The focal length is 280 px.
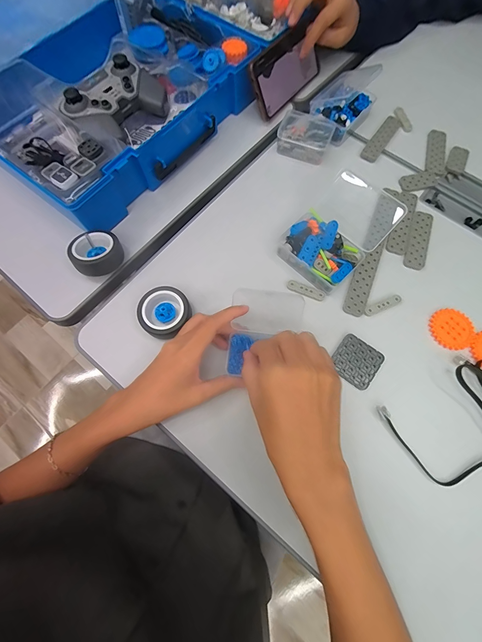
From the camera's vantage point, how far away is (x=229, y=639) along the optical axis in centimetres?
25.7

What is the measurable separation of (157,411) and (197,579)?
213mm

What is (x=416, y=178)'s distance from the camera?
406mm

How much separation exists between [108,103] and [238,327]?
1.168ft

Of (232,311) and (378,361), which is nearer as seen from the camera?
(232,311)

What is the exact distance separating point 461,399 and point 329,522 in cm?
22.4

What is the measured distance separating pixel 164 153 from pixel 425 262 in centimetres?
37.1

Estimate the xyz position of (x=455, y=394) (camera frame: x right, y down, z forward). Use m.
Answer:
(0.243, 0.083, 0.322)

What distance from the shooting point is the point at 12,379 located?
0.909 m

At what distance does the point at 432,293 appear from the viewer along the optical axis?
0.353 metres

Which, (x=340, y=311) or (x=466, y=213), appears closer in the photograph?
(x=340, y=311)

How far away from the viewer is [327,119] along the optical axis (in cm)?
42.1

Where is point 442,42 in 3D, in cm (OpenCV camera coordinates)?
(37.2, -51.5, 52.2)

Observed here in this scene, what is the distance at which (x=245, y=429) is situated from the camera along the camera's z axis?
31.2 cm

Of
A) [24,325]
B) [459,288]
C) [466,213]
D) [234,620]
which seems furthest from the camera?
[24,325]

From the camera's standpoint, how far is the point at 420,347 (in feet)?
1.102

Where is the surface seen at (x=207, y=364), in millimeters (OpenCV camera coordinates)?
(-39, 50, 329)

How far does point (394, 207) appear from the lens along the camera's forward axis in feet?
1.291

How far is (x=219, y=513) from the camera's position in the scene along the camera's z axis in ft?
1.271

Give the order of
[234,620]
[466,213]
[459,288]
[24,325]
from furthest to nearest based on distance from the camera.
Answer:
[24,325]
[466,213]
[459,288]
[234,620]

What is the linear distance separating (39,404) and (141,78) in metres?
0.922

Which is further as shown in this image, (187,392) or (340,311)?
(340,311)

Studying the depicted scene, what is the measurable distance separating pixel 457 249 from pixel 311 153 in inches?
9.47
